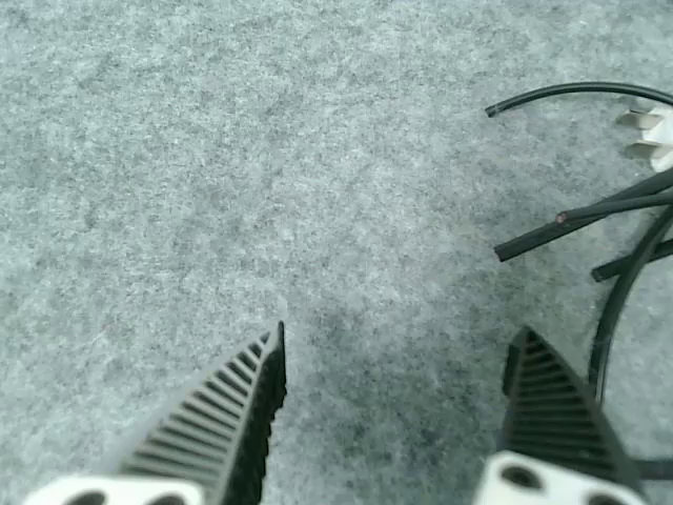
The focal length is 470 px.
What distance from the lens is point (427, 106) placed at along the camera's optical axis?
0.181m

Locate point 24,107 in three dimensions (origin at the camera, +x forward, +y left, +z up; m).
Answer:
(0.185, 0.120, 0.057)

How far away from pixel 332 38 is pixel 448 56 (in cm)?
4.7

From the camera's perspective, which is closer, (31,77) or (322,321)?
(322,321)

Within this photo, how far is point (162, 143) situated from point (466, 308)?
0.125 m

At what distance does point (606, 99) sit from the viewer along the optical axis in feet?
0.593

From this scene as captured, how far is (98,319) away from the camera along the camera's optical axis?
0.520ft

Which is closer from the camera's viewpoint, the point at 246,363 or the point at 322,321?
the point at 246,363

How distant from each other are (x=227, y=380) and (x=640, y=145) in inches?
6.59

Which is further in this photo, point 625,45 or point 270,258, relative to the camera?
point 625,45

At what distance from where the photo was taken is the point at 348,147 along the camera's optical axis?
17.6 cm

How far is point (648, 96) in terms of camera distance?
169mm

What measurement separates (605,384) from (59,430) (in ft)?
0.560

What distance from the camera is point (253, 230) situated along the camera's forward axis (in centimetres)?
16.7

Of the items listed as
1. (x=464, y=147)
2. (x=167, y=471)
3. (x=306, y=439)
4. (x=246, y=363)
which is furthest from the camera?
(x=464, y=147)

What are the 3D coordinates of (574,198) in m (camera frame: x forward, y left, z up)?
(0.168, -0.085, 0.020)

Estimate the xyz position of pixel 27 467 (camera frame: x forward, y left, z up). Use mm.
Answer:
(145, 94, -65)

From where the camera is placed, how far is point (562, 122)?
17.8 centimetres

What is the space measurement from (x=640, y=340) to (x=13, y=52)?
0.259 meters

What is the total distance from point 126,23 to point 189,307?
12.5cm

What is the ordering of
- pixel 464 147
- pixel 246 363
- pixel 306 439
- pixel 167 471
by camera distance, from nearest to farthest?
1. pixel 167 471
2. pixel 246 363
3. pixel 306 439
4. pixel 464 147

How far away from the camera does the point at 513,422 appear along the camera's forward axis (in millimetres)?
90

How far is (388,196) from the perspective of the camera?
0.558 feet
